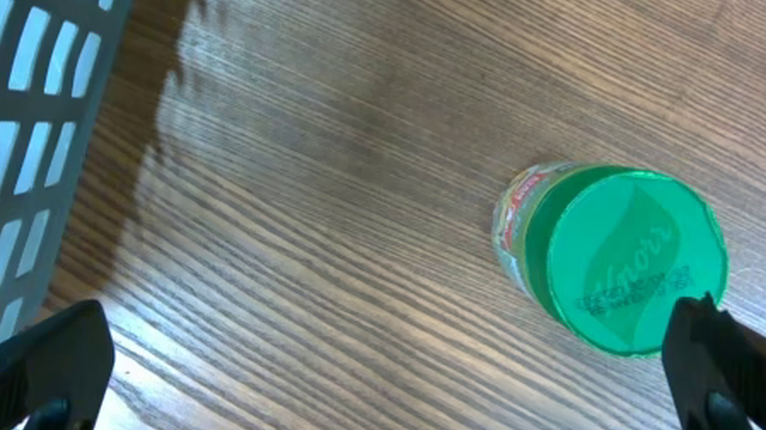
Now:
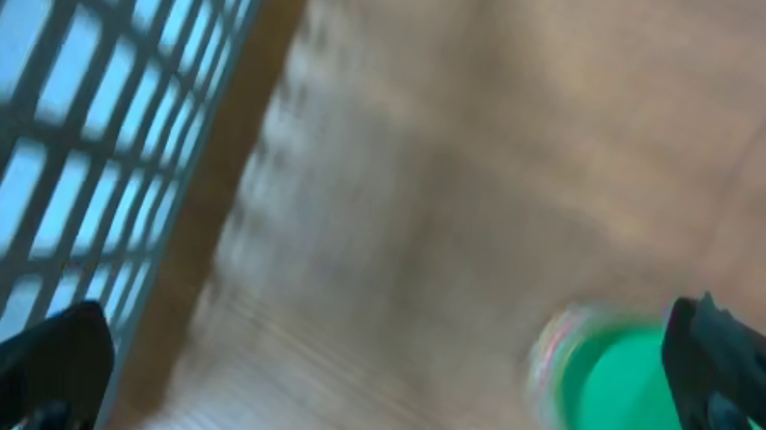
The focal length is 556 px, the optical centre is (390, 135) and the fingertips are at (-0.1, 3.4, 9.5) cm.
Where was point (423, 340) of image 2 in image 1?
[384, 201]
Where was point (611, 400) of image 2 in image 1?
[580, 244]
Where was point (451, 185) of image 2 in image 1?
[412, 34]
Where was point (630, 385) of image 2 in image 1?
[597, 230]
